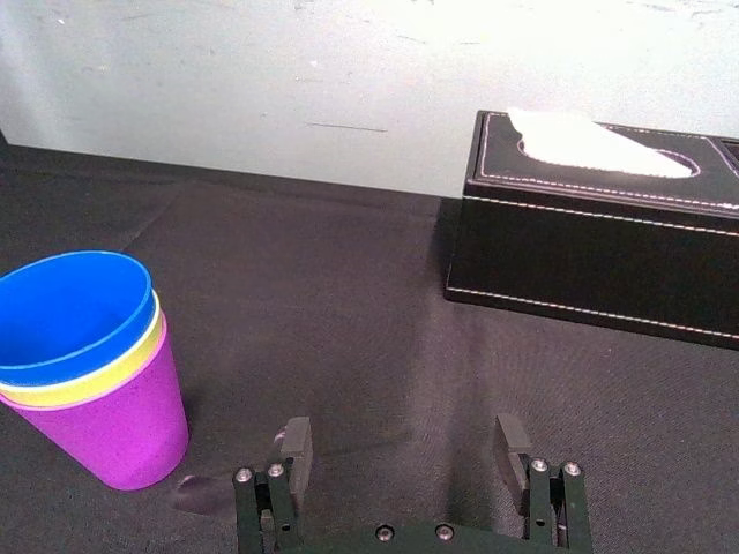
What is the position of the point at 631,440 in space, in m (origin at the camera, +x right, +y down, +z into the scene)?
(0.141, 0.086, 0.247)

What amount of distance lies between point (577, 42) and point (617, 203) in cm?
40.8

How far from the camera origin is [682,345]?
302 millimetres

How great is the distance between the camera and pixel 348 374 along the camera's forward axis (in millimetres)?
277

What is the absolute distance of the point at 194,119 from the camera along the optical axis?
739 mm

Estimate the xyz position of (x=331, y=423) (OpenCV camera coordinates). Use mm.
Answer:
(-23, 77, 251)

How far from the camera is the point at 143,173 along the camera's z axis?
18.21 inches

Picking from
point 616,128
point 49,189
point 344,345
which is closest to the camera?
point 344,345

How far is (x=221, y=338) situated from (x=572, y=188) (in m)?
0.24

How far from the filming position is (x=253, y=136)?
2.410 feet

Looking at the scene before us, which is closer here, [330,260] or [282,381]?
[282,381]

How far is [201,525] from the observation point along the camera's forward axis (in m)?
0.21

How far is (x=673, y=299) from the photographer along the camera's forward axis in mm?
287

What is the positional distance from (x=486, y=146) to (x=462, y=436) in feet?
0.62

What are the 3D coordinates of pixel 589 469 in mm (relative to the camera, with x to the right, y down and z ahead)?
(112, 96, 234)

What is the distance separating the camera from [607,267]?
28.3cm

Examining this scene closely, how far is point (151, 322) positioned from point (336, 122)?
1.890 ft

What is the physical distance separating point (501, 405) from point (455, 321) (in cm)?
7.1

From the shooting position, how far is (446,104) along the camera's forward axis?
637mm

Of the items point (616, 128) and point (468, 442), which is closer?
point (468, 442)

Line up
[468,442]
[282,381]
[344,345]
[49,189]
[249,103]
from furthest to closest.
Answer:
[249,103] > [49,189] > [344,345] > [282,381] > [468,442]

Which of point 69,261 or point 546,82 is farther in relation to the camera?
point 546,82

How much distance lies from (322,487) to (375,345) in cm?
9.8
